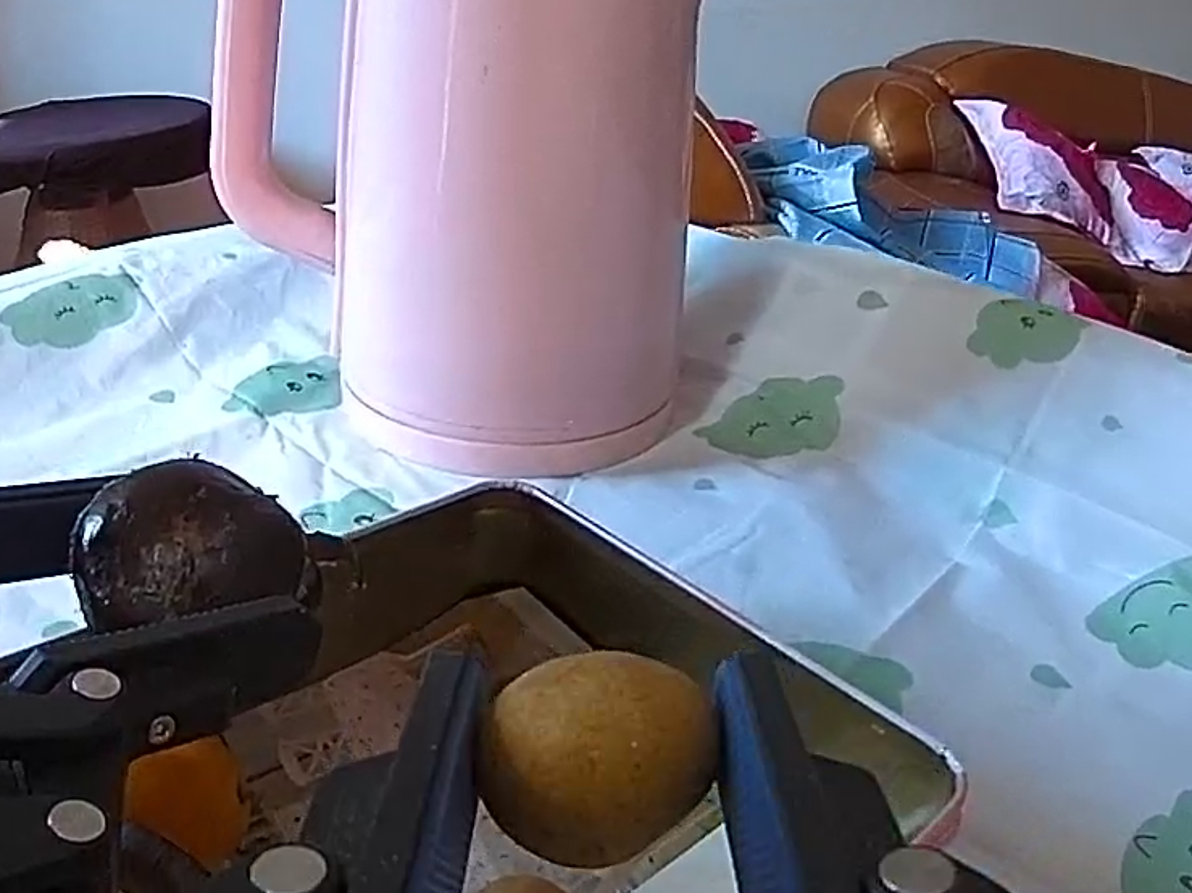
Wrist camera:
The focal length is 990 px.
Given the pink kettle located at column 502, row 244 and the yellow-brown round fruit located at column 600, row 745, the object that is smaller in reality is the yellow-brown round fruit.
Looking at the image, the yellow-brown round fruit located at column 600, row 745 is positioned relative to the pink kettle located at column 502, row 244 in this vertical direction: down.
Pushing the pink kettle located at column 502, row 244 to the yellow-brown round fruit located at column 600, row 745 moves it, in depth from the camera, closer
